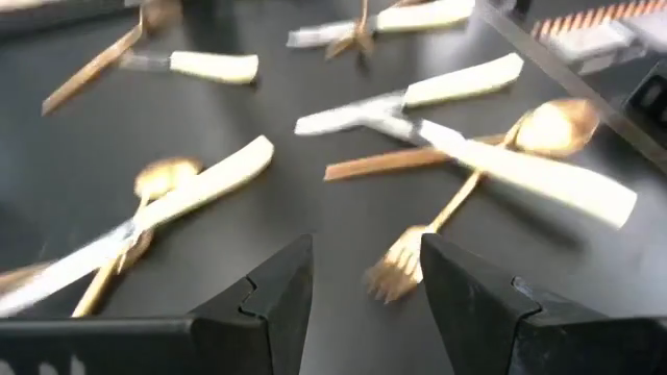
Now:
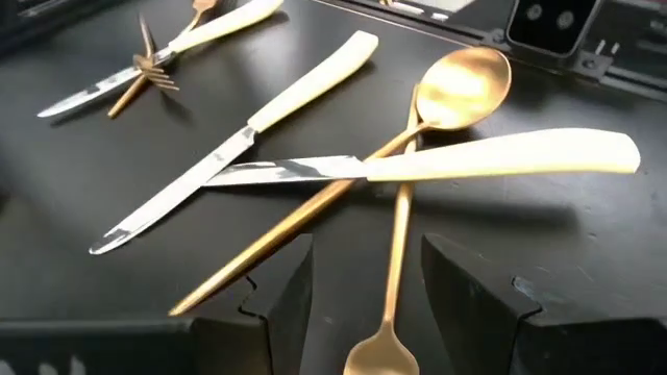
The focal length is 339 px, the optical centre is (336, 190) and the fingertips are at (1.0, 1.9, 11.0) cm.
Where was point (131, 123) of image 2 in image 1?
[334, 67]
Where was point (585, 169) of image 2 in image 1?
[593, 212]
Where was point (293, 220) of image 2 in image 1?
[392, 162]
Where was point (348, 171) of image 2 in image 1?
[450, 149]
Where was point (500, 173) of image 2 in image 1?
[547, 195]
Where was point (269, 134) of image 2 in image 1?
[412, 110]
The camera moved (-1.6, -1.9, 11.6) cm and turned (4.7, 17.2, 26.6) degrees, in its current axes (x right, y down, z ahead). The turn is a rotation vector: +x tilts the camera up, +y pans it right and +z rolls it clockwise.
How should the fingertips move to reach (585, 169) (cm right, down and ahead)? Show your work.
Same point in image 1: (593, 212)
Lens distortion: small
Corrected for the turn = (593, 212) rotated by (-4.7, -17.2, -26.6) degrees = (453, 155)
Disparity in x = 453 − 585 = -132 px
Pixels from centre = 453 − 336 = 117 px
Depth = (focal length × move right − pixels from centre × move ahead) ÷ disparity = (339 × (-1.6) − 117 × 11.6) ÷ (-132) = (-542.4 − 1357.2) ÷ (-132) = -1899.6 ÷ (-132) = 14.4 cm
Right of the camera = (x − centre x) × depth ÷ focal length = (585 − 336) × 14.4 ÷ 339 = 10.6 cm
Down from the camera = (y − centre y) × depth ÷ focal length = (169 − 190) × 14.4 ÷ 339 = -0.9 cm
From the fingertips = (right, down, depth) − fingertips = (10.6, -0.9, 14.4) − (1.0, 1.9, 11.0) = (9.6, -2.8, 3.4) cm
Between the fingers? no
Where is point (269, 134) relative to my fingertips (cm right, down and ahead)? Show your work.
Same point in image 1: (412, 110)
Lens distortion: small
Corrected for the turn = (412, 110) rotated by (-4.7, -17.2, -26.6) degrees = (276, 137)
Disparity in x = 276 − 269 = 7 px, too small to triangulate
Depth ≈ 20.7 cm
Right of the camera = (x − centre x) × depth ÷ focal length = (269 − 336) × 20.7 ÷ 339 = -4.1 cm
Down from the camera = (y − centre y) × depth ÷ focal length = (134 − 190) × 20.7 ÷ 339 = -3.4 cm
From the fingertips = (right, down, depth) − fingertips = (-4.1, -3.4, 20.7) − (1.0, 1.9, 11.0) = (-5.1, -5.3, 9.7) cm
Between the fingers? no
